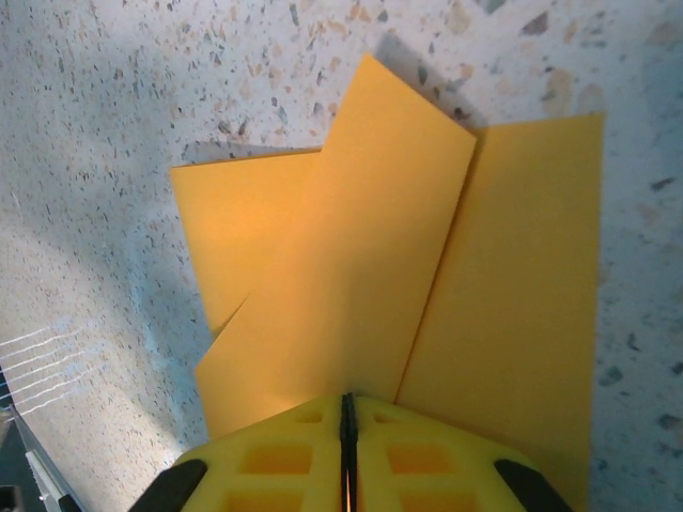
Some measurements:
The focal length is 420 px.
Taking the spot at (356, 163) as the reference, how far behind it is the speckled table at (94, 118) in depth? Around 0.069 m
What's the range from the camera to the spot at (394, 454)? Around 0.069 m
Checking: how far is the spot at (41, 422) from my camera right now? Around 0.432 m
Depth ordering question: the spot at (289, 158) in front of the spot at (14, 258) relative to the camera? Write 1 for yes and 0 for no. 1
